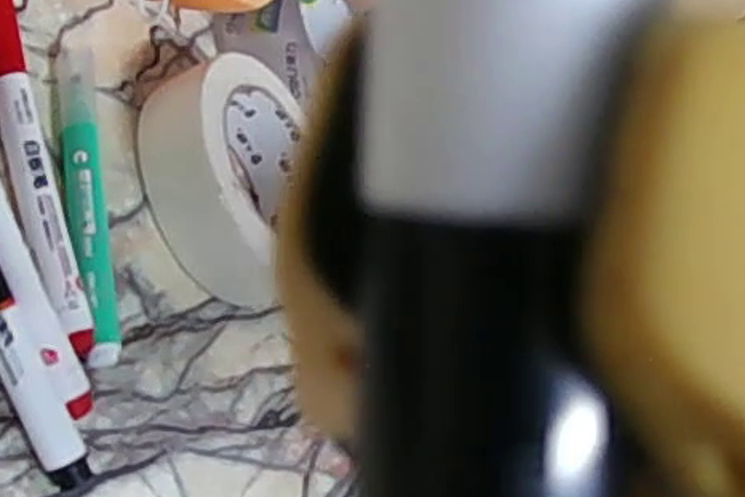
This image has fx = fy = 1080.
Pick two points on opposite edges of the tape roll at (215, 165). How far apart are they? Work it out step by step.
True size ~ 10.8 cm
Edge pixels: (196, 284), (230, 53)
Size in the image = sqrt((230 - 196)**2 + (284 - 53)**2) = 233 px
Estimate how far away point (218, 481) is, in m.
0.434
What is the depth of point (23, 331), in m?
0.333
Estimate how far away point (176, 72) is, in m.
0.501
